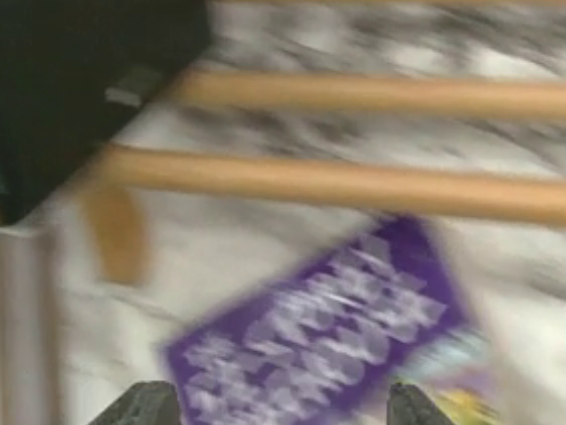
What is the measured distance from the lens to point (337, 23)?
40.2 centimetres

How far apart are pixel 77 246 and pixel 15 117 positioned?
165 millimetres

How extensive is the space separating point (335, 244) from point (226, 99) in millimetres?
78

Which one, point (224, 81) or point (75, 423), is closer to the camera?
point (224, 81)

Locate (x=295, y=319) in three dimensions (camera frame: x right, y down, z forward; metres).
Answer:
(0.005, 0.043, 0.344)

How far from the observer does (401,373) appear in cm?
32.0

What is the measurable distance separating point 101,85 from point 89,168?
0.028 m

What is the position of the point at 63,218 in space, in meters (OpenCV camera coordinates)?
(-0.107, 0.004, 0.433)

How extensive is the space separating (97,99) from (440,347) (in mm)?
149

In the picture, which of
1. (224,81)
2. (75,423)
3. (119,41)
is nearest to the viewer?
(119,41)

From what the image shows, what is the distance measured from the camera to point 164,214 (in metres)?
0.412

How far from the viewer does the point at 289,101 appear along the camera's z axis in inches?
14.10

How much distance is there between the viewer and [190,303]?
39.6 cm

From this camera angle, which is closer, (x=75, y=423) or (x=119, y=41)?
(x=119, y=41)

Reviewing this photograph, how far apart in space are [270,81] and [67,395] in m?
0.176

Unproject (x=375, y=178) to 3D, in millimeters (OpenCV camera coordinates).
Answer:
(29, -10, 277)

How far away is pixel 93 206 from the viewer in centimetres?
37.3

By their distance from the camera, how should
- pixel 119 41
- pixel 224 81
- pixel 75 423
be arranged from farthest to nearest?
pixel 75 423
pixel 224 81
pixel 119 41

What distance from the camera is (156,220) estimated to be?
41.2 cm

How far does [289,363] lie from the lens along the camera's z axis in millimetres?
342

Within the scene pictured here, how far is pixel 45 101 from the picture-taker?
28.0cm

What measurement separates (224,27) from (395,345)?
0.183 metres
